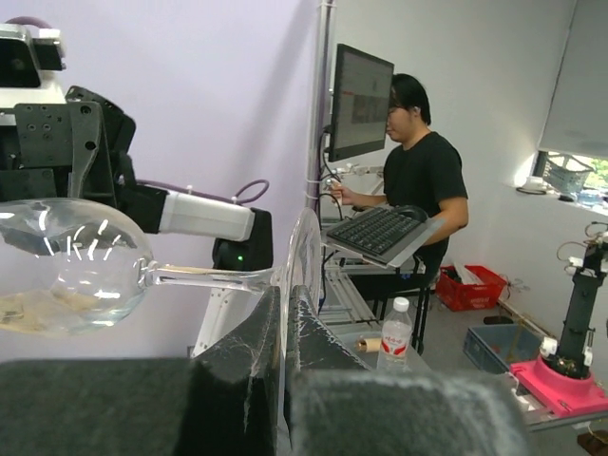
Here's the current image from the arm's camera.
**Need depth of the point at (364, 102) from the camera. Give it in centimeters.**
About 75.7 cm.

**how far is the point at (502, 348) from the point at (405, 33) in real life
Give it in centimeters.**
About 214.5 cm.

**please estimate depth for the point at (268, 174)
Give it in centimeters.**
About 84.9 cm.

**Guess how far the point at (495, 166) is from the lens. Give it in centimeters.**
About 294.6 cm.

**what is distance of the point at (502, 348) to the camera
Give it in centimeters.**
About 237.2 cm.

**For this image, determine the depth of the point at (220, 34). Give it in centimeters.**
About 72.5 cm.

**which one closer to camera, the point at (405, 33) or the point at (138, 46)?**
The point at (138, 46).

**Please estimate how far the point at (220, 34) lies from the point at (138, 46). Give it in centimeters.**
About 15.8 cm.

